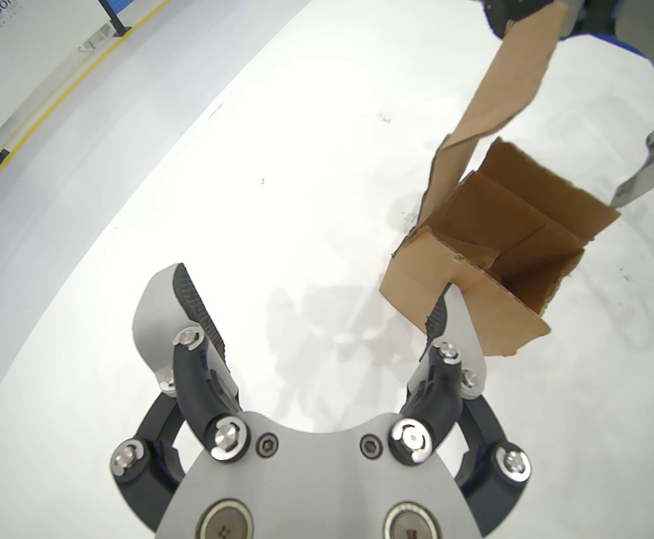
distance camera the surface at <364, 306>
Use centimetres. 21.5cm.
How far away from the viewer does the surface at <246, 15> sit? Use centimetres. 162.7cm.
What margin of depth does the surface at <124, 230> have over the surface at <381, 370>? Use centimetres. 7.9cm.
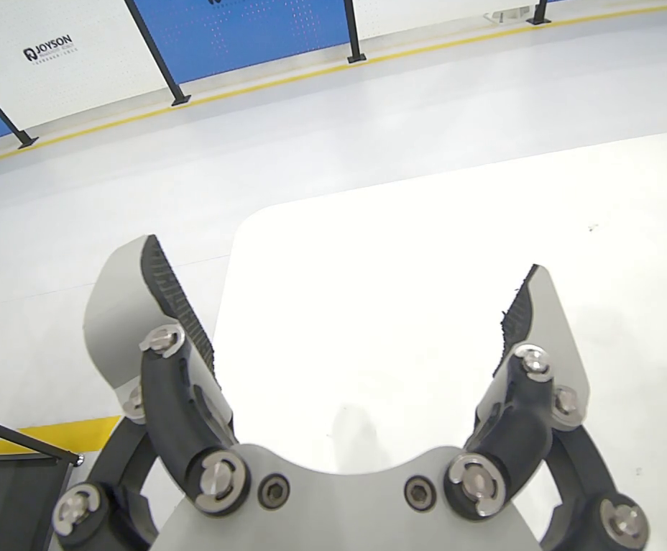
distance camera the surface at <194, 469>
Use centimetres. 7.0cm.
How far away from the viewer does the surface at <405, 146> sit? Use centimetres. 162.9cm.
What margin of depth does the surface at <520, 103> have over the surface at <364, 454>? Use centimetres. 144.5cm.
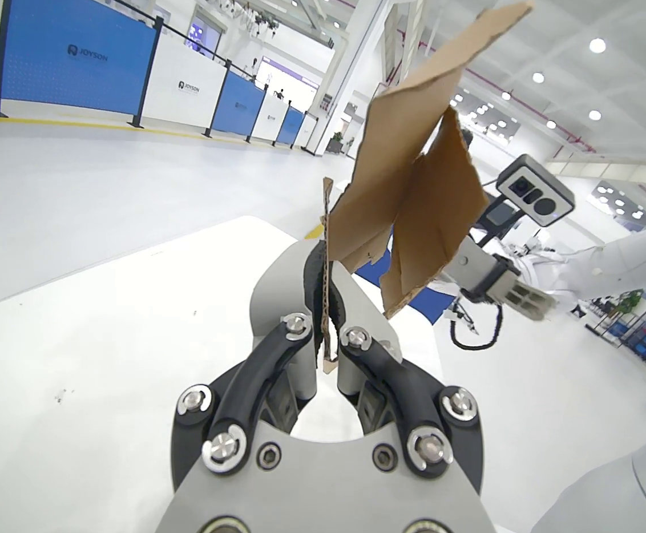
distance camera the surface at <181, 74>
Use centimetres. 315.8cm.
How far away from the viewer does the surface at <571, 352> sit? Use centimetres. 378.5cm.
